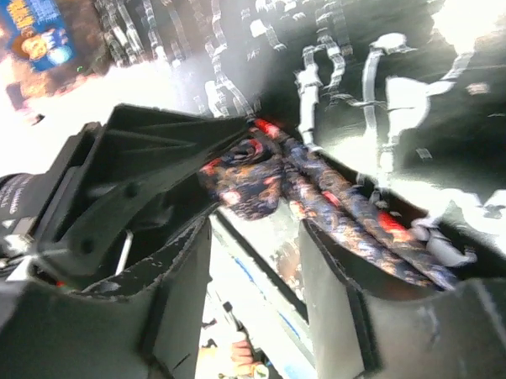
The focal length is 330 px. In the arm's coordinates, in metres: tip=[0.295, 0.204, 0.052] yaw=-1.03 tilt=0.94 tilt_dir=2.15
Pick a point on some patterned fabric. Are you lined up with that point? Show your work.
Patterned fabric: pixel (269, 166)
Where the gripper would land if lowered straight down: (324, 178)
Error right in the image ≈ -0.030 m
Error up in the image ≈ -0.011 m (measured parallel to the ground, though from here the point appears above the landing spot)
Image right, in the arm's axes = (cos(yaw), sin(yaw)) = (cos(-1.03), sin(-1.03)) = (0.515, -0.857)
Image up, in the arm's axes = (-sin(yaw), cos(yaw)) = (0.857, 0.515)
Move = error right × image right + error up × image up = -0.030 × (0.515, -0.857) + (-0.011) × (0.857, 0.515) = (-0.025, 0.020) m
Goal = tip + move = (0.295, 0.204) + (-0.025, 0.020) = (0.270, 0.224) m
Length of the move = √((-0.025)² + 0.020²) = 0.032 m
Lined up (within 0.02 m)? 0.032 ≥ 0.02, so no
